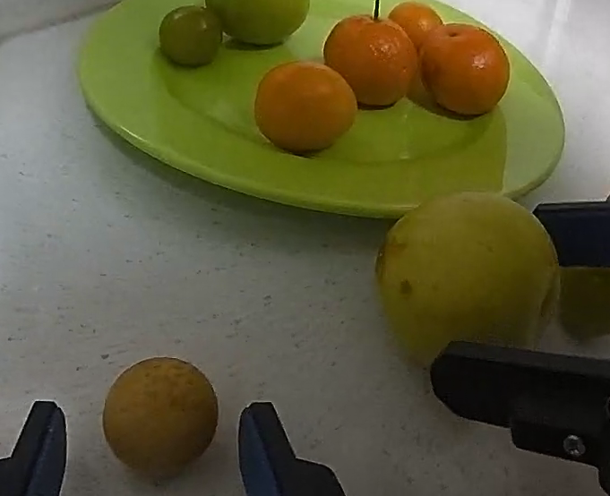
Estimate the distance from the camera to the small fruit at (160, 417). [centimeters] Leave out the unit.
10.9

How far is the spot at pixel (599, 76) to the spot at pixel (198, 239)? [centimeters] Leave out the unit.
30.8

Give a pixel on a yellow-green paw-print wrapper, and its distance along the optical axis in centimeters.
Not visible.

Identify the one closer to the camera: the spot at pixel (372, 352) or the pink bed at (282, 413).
No pink bed in view.

